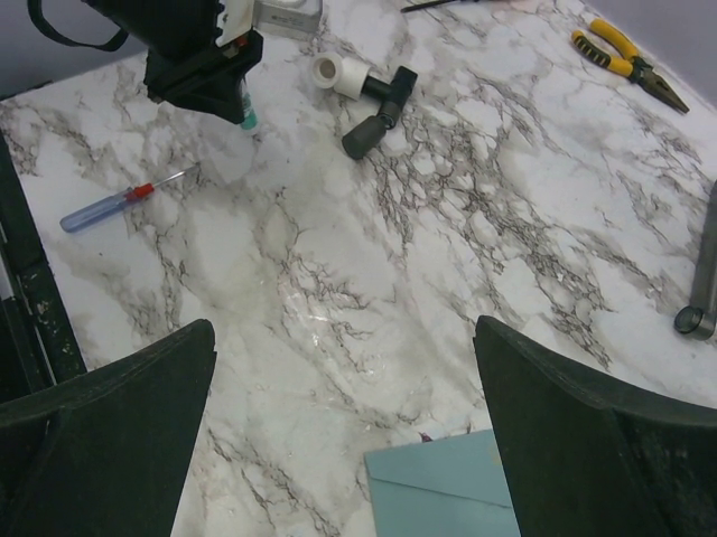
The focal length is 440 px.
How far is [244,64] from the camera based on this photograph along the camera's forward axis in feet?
1.040

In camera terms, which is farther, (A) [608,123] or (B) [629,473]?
(A) [608,123]

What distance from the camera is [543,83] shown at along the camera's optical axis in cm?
51.2

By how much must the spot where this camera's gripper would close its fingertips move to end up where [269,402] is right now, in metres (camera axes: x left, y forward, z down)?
(0.068, 0.201, 0.085)

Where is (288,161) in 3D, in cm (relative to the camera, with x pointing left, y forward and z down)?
(7.5, 44.7, -11.2)

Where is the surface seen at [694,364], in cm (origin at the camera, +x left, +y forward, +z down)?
(-29.1, 38.0, 8.1)

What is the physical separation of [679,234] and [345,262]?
336mm

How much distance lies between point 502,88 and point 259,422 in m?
0.440

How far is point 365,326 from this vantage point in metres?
0.380

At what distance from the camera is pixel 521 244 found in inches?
16.56

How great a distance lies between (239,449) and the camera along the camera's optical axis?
1.099ft

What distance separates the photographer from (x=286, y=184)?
43.6 centimetres

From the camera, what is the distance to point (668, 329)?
39.2 centimetres

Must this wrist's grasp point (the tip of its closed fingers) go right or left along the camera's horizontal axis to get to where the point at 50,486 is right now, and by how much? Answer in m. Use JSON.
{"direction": "left", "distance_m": 0.045}

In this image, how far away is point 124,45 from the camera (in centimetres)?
52.0

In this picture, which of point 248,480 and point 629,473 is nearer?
point 629,473

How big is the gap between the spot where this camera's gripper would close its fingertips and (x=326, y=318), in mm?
234

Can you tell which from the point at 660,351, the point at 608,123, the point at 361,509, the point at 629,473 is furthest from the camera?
the point at 608,123

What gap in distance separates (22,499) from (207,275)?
1.114 ft

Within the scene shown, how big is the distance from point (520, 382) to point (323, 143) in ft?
1.293

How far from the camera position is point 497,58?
0.525 metres

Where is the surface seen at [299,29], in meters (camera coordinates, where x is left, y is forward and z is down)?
(0.041, 0.284, -0.158)

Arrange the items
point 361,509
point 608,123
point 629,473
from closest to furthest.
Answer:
1. point 629,473
2. point 361,509
3. point 608,123

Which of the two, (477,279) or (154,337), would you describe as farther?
(477,279)

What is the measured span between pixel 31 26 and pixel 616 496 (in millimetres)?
633

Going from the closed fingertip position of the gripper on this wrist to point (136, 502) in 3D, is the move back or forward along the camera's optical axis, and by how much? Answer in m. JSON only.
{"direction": "back", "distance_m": 0.053}

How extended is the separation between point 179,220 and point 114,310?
99 mm
